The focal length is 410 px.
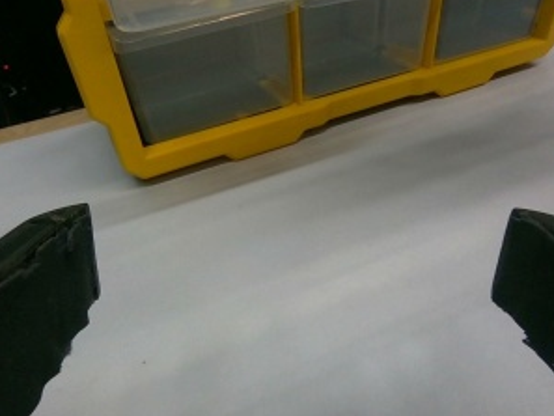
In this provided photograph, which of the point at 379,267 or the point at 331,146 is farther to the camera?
the point at 331,146

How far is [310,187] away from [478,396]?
15.0 centimetres

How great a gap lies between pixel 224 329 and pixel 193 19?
176 millimetres

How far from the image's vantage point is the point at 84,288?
7.6cm

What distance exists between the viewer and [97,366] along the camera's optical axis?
0.568 ft

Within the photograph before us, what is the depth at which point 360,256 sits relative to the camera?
213 millimetres

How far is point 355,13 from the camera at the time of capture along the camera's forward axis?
0.937ft

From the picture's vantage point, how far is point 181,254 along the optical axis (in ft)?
0.737

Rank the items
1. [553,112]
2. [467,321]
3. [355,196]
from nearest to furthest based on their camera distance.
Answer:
[467,321] < [355,196] < [553,112]

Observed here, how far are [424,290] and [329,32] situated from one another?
0.189 metres

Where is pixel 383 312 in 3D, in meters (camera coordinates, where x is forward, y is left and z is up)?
(0.185, -0.048, -0.047)

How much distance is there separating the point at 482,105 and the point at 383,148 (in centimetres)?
10.6

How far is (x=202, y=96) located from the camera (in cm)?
27.1

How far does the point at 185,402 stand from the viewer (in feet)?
0.519

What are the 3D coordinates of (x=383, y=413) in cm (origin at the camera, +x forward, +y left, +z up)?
(15.0, -3.9, -7.5)

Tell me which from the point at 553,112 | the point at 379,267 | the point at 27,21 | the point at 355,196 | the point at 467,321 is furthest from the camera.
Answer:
the point at 27,21

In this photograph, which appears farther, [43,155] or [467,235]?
[43,155]

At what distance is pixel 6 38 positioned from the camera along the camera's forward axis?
142.4cm

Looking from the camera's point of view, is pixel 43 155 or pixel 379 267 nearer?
pixel 379 267

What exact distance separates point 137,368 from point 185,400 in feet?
0.092

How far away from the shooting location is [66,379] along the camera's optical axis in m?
0.169

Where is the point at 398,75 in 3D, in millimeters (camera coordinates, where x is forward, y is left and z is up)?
(334, -98, 108)

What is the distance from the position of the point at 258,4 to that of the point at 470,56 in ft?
0.674
